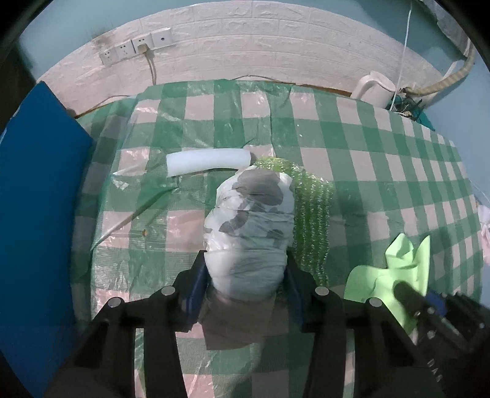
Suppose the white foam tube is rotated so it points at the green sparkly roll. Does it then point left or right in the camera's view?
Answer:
Right
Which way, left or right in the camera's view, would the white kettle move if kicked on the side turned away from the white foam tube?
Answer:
Left
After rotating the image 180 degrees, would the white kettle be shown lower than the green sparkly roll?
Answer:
Yes
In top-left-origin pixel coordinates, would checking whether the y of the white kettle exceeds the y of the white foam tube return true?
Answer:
No
